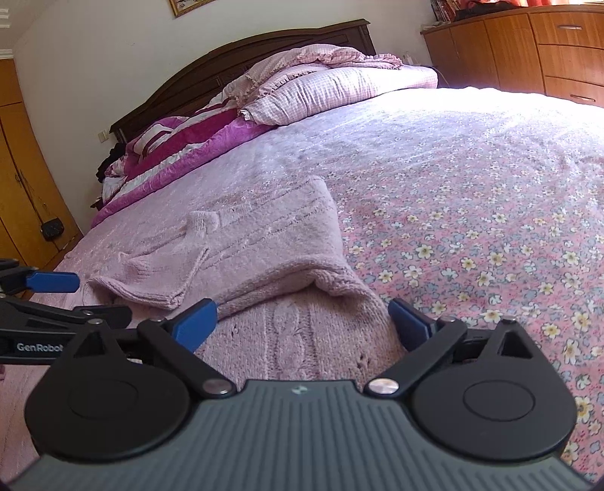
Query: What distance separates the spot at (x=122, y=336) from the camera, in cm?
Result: 7.7 cm.
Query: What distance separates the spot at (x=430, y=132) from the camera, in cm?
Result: 39.6 cm.
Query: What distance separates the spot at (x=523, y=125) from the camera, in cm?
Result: 30.4 cm.
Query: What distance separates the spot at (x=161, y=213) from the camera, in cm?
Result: 59.3 cm.
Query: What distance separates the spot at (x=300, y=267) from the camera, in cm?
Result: 17.4 cm.
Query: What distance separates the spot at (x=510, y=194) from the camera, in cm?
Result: 18.7 cm.
